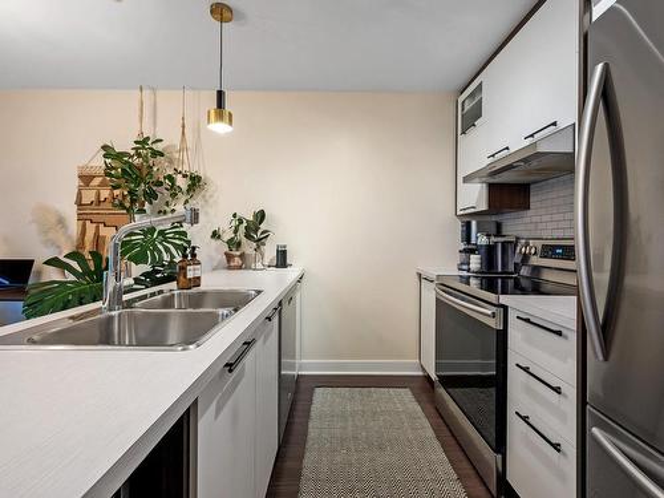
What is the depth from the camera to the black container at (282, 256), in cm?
312.5
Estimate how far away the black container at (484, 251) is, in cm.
271.5
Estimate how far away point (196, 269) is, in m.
1.879
